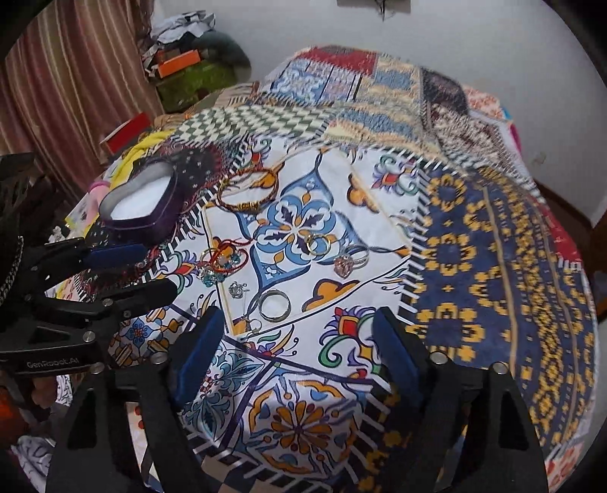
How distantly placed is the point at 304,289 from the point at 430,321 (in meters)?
0.089

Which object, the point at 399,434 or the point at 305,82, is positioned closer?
the point at 399,434

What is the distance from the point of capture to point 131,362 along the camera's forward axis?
128 millimetres

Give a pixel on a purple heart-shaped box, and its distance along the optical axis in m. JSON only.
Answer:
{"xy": [140, 205], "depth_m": 0.206}

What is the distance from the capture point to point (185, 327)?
0.151 meters

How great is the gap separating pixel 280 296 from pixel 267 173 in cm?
12.8

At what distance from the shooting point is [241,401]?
108 mm

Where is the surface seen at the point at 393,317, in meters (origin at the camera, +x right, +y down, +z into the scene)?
(0.044, 0.030, 0.097)

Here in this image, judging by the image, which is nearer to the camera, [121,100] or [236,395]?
[236,395]

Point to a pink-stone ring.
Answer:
[347,264]

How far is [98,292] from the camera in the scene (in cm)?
16.9

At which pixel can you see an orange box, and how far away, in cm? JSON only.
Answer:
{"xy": [178, 65], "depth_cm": 100.5}

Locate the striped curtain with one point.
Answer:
[76, 76]

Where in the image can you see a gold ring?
(318, 244)

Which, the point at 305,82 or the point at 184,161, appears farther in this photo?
the point at 305,82

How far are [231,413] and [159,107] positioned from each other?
6.562 ft

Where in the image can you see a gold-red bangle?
[249, 192]

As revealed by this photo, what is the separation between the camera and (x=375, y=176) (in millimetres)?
199

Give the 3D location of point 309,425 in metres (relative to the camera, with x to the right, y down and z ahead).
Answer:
(0.007, 0.087, 0.093)

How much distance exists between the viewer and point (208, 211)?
216mm

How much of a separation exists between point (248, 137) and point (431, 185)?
0.212 metres

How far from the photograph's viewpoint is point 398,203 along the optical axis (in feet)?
0.608

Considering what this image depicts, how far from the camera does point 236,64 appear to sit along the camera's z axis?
129.1cm
